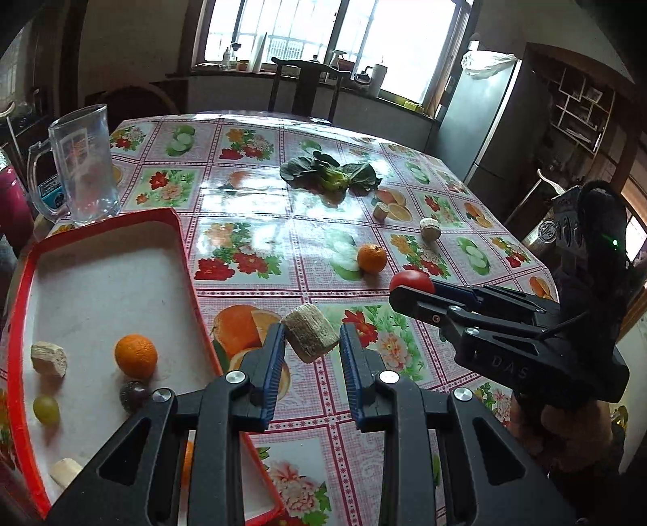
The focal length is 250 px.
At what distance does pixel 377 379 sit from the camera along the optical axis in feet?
0.257

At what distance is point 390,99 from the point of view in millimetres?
1452

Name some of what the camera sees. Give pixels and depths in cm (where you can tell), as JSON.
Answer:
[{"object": "green grape", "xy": [45, 410]}, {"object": "flower-patterned oilcloth table", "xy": [251, 211], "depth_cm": 31.7}, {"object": "red-rimmed white tray", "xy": [101, 290], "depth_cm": 18.2}]

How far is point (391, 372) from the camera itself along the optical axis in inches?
3.17

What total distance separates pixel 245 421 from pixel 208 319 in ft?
0.500

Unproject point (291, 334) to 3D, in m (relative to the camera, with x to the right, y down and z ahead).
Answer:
(-0.010, 0.035, 0.124)

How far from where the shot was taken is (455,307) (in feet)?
0.418

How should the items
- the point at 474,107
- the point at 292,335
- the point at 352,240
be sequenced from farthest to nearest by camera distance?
the point at 474,107
the point at 352,240
the point at 292,335

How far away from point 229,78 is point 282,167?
1278 millimetres

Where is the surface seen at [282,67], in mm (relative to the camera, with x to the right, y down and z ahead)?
(-167, -1136, 1091)

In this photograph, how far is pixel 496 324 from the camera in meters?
0.103

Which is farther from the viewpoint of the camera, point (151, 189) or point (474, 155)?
point (474, 155)

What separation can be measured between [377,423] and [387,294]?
0.216m

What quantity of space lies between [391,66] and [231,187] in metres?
1.753

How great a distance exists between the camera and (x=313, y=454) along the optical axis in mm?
144

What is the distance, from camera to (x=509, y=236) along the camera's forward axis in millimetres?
429

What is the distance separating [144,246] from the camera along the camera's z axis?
0.756ft
